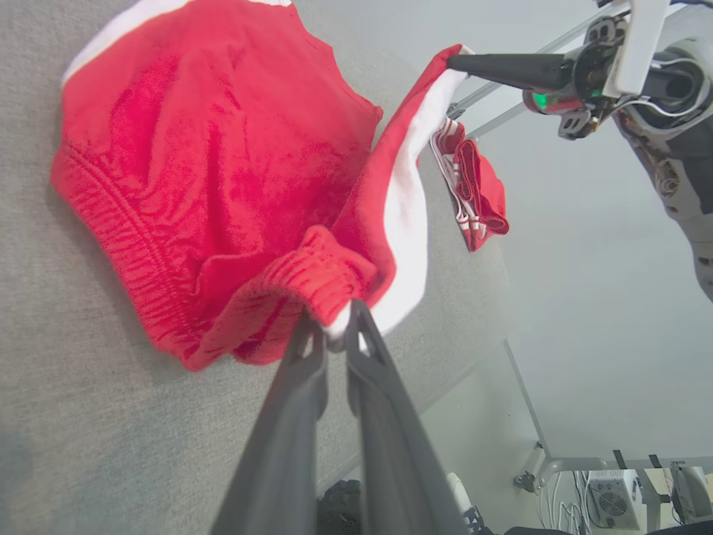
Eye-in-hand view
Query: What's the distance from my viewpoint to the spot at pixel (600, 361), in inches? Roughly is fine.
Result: 46 inches
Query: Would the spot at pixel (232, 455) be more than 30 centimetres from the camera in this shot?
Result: No
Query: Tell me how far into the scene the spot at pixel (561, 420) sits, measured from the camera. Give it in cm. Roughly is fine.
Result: 124 centimetres
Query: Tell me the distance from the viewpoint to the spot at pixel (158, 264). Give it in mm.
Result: 152 millimetres
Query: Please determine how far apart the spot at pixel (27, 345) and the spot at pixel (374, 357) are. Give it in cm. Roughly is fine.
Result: 13 centimetres
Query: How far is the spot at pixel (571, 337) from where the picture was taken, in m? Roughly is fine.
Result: 1.20 metres
